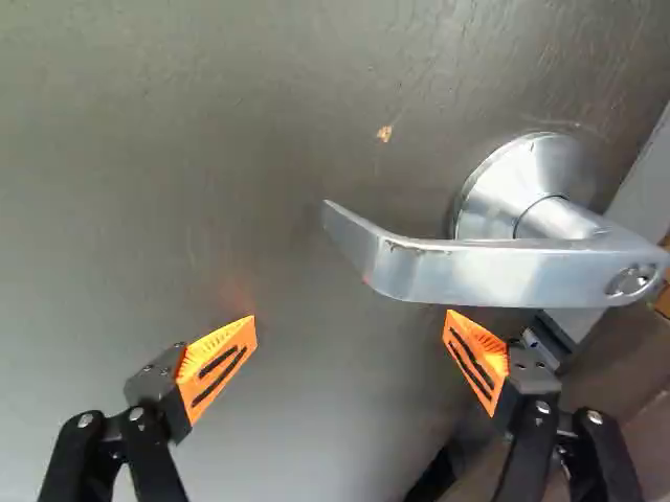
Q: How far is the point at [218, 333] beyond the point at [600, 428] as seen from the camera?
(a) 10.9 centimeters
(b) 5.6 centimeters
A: b
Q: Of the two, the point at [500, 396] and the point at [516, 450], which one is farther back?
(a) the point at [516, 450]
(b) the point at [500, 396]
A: b
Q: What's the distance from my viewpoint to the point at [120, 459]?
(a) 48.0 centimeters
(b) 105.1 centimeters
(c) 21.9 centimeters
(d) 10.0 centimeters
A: d
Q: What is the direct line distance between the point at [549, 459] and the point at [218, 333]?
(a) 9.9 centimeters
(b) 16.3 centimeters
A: b
